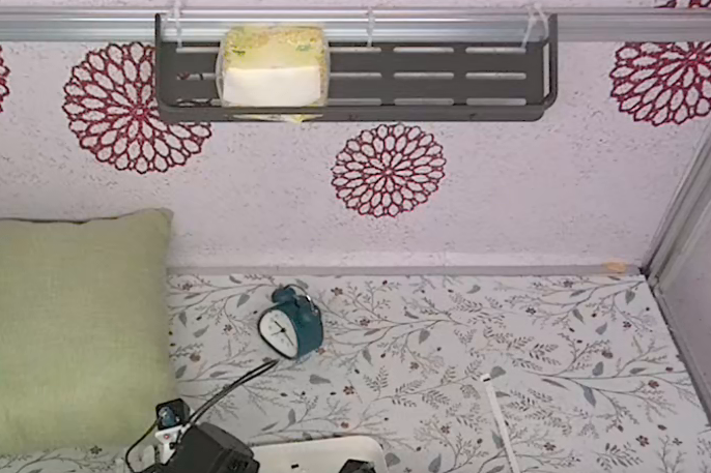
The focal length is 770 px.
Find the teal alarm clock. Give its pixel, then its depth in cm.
(292, 322), 108.3 cm
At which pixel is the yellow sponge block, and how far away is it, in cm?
(269, 67), 92.3 cm
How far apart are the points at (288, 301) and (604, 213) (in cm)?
53.4
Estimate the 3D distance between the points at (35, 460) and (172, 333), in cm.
27.6
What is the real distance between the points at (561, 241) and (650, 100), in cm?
26.0
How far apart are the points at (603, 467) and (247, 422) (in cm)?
47.7
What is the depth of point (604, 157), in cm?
113.8
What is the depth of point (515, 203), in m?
1.198
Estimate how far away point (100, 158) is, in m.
1.120
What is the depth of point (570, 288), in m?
1.227
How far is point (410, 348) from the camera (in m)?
1.150
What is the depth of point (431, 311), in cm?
119.5
